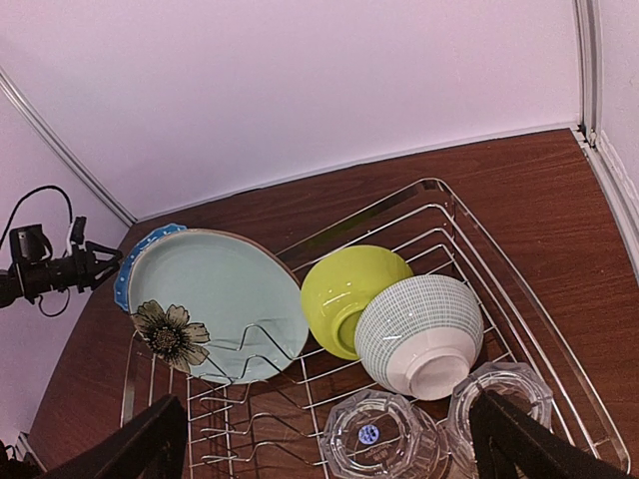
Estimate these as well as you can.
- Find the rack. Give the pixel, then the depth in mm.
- (x=454, y=215), 413 millimeters
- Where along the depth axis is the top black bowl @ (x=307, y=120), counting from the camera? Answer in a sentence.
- The camera can't see the top black bowl from here.
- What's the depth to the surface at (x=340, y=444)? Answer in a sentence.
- It's 193 millimeters away.
